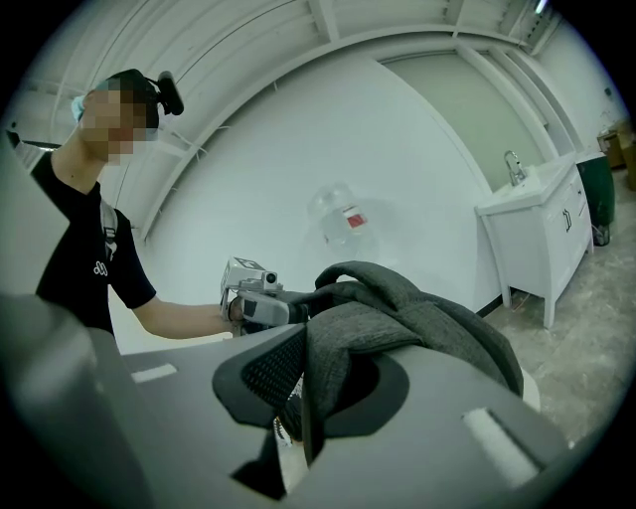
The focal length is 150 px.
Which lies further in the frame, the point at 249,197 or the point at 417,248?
the point at 249,197

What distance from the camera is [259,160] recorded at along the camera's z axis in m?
1.128

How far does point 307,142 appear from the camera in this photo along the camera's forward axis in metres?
1.008

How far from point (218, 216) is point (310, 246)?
100.7 cm

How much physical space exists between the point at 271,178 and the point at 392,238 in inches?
39.86

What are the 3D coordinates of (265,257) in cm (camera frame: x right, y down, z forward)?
(-42.1, 3.8, 118.0)

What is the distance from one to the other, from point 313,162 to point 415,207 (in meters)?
0.783

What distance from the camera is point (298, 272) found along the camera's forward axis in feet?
3.641

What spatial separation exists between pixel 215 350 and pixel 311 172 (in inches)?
45.51

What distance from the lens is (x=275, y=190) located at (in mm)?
1107

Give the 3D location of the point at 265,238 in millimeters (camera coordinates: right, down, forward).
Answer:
(-416, -123, 1165)

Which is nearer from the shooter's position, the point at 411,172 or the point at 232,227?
the point at 411,172

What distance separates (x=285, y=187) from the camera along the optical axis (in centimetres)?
108.4

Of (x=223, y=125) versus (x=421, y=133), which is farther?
(x=223, y=125)

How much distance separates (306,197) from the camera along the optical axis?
104.6cm

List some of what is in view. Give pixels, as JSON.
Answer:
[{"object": "backpack", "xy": [417, 313]}]

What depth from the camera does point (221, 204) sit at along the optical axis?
1277 mm

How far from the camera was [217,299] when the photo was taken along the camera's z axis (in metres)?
1.395
